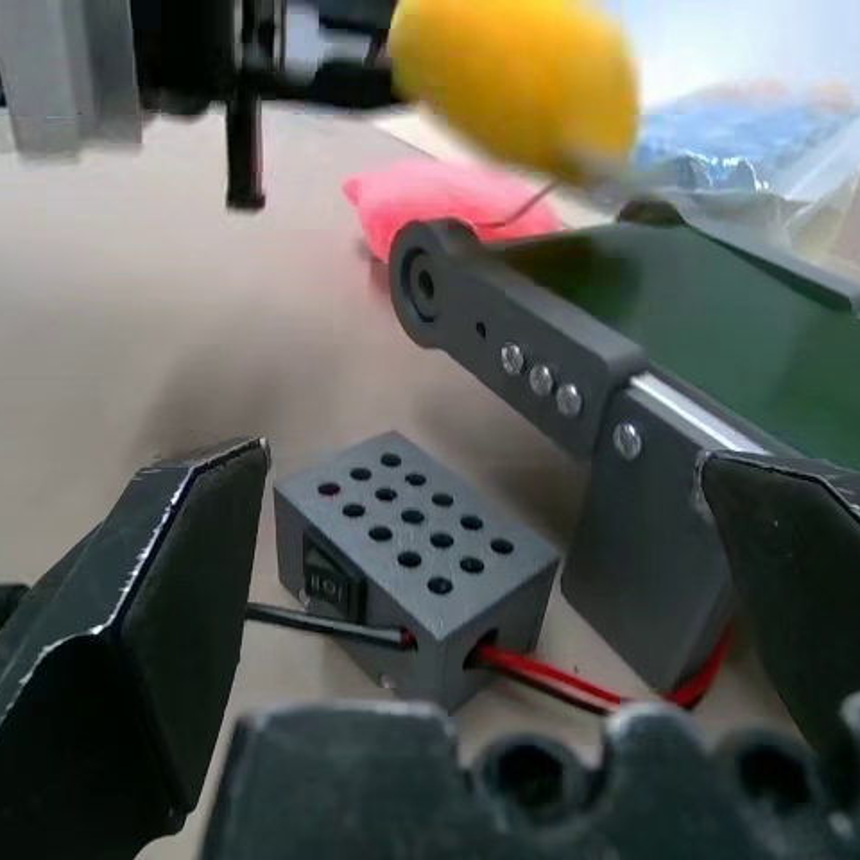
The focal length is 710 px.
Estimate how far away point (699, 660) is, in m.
0.177
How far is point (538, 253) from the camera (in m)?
0.227
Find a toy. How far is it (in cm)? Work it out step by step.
Position in the image: (515, 81)
Endpoints: (400, 92), (640, 92)
Span in the image = 640 − 400 = 240 px
True span ≈ 6.9 cm
Distance from the camera = focal length × true span / span in the image = 710 × 6.9 / 240 = 20.4 cm
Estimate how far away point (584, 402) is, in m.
0.175
